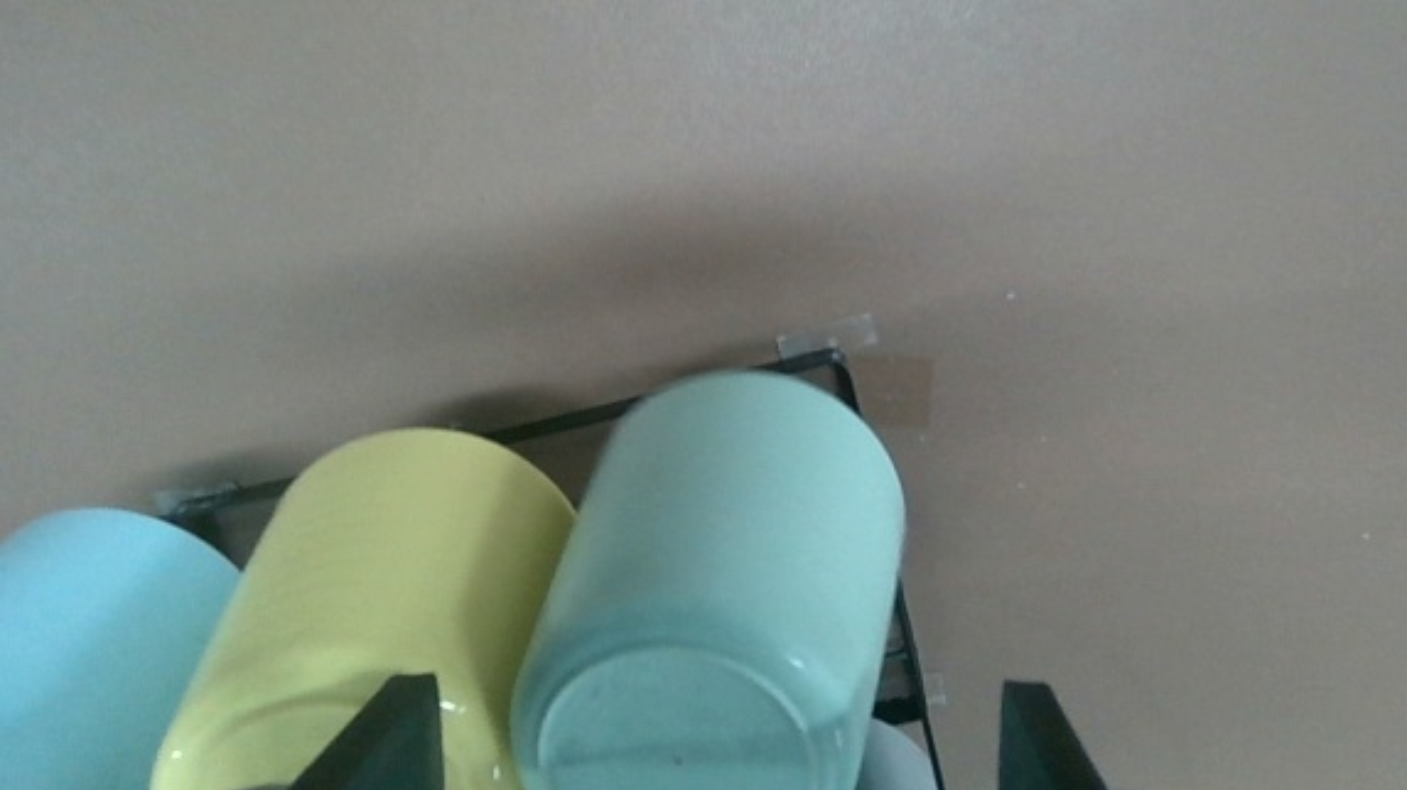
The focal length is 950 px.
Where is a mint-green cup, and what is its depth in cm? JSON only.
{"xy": [713, 661], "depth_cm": 15.4}
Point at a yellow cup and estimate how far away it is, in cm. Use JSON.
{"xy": [369, 626], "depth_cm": 16.8}
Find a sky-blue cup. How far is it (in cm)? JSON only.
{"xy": [87, 661], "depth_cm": 18.6}
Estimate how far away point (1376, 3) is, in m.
0.28
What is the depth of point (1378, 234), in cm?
29.3
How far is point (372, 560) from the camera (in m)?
0.18
